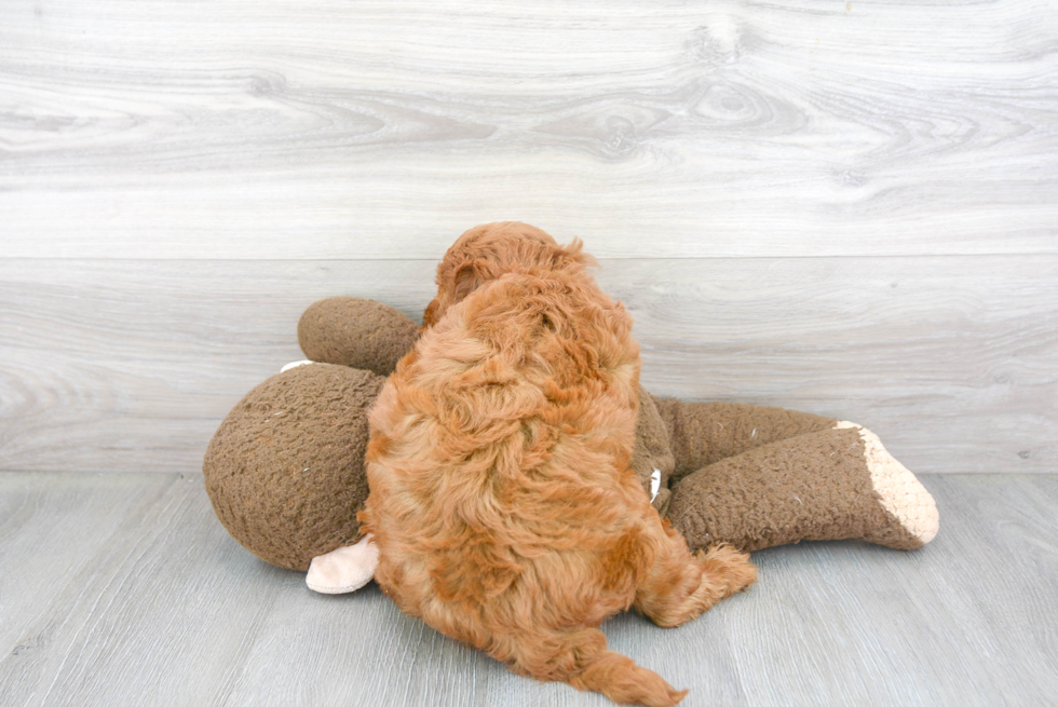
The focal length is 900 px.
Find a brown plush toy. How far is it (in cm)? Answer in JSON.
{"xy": [673, 459], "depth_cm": 73.2}
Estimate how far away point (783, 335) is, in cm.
79.0
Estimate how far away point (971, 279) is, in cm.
77.0
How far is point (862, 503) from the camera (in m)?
0.69
